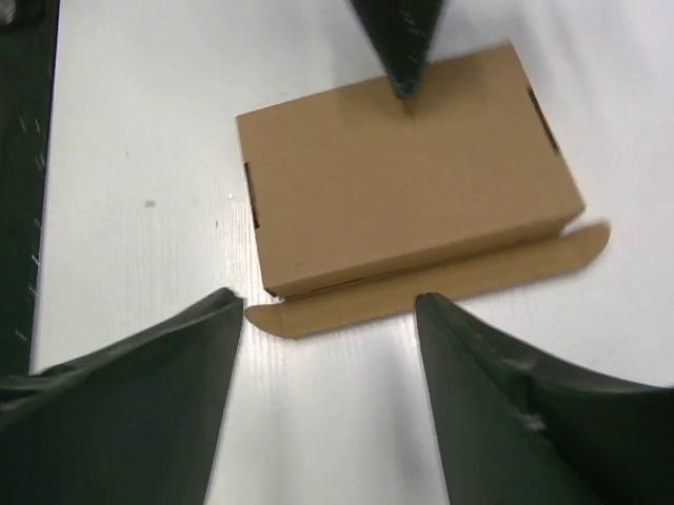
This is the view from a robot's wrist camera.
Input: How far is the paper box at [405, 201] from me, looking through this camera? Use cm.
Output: Approximately 26.0 centimeters.
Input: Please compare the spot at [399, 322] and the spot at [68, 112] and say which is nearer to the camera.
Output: the spot at [399, 322]
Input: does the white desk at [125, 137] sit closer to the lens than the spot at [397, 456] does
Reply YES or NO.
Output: NO
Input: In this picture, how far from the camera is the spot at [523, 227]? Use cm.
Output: Roughly 25.2 centimeters.
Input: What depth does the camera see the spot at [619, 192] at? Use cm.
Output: About 28.3 centimeters from the camera.
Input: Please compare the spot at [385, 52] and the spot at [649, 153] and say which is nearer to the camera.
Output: The spot at [385, 52] is nearer.
